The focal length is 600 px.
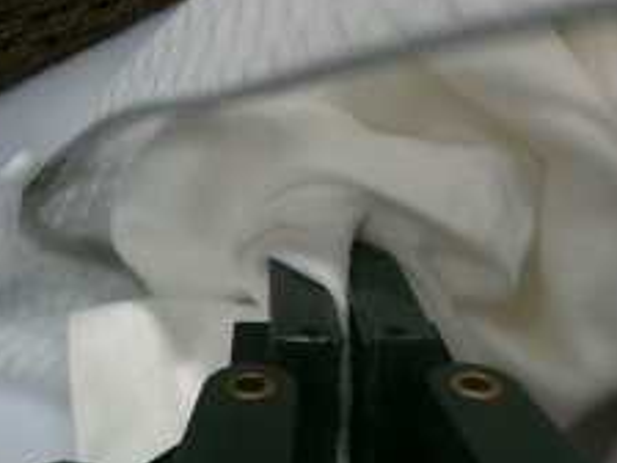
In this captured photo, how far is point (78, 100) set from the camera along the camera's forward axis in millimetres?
228

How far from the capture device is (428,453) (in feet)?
0.24

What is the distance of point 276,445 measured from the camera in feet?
0.20

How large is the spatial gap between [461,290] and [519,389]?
0.03m

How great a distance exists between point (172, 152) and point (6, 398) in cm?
7.5

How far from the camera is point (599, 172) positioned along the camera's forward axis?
0.10 meters

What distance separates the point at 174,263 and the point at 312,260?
0.137ft

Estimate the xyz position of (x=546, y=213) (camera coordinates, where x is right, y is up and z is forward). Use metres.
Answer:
(0.042, 0.003, 0.108)

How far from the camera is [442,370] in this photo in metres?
0.07

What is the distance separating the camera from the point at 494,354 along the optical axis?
4.03 inches

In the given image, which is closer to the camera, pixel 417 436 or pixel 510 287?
pixel 417 436

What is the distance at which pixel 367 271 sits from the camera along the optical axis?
94 mm

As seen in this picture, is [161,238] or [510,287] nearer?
[510,287]

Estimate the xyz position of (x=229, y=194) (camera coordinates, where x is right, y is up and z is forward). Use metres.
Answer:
(-0.016, 0.008, 0.123)

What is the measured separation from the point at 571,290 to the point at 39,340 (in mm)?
123

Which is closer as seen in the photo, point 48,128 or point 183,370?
point 183,370

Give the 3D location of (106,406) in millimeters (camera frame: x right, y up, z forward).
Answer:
(-39, -33, 111)

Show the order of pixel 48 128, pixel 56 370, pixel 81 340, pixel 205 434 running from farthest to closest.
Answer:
1. pixel 48 128
2. pixel 56 370
3. pixel 81 340
4. pixel 205 434

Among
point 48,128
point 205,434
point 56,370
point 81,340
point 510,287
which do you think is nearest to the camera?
point 205,434

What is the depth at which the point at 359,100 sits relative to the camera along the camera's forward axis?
0.12m

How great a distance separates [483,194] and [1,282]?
5.00 inches

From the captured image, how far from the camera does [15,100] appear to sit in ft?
0.75

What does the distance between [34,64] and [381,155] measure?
183 millimetres
